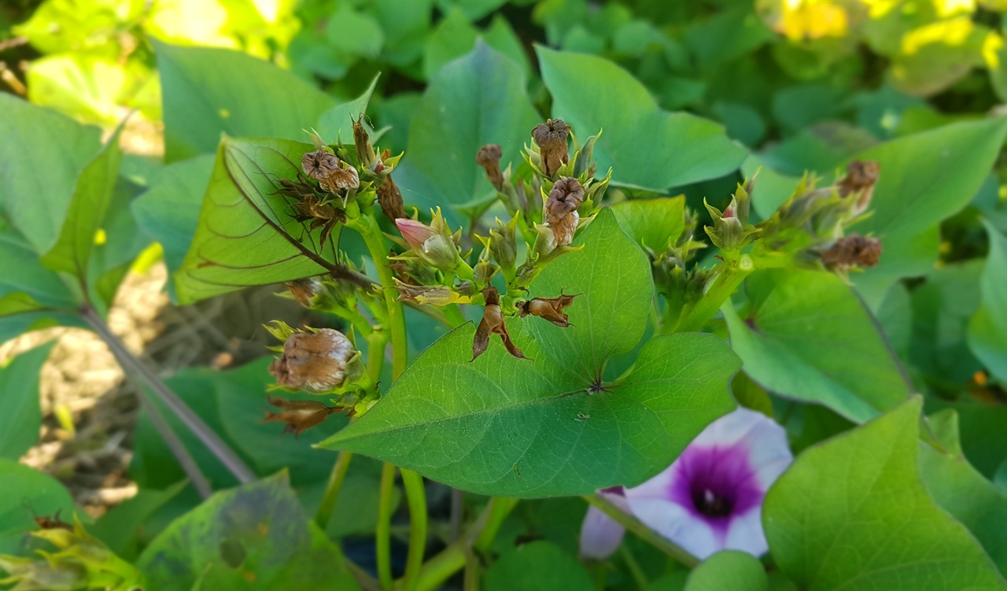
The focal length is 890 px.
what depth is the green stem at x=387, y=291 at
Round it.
15 centimeters
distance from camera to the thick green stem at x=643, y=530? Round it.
20 centimeters
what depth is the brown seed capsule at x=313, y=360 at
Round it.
13 centimeters
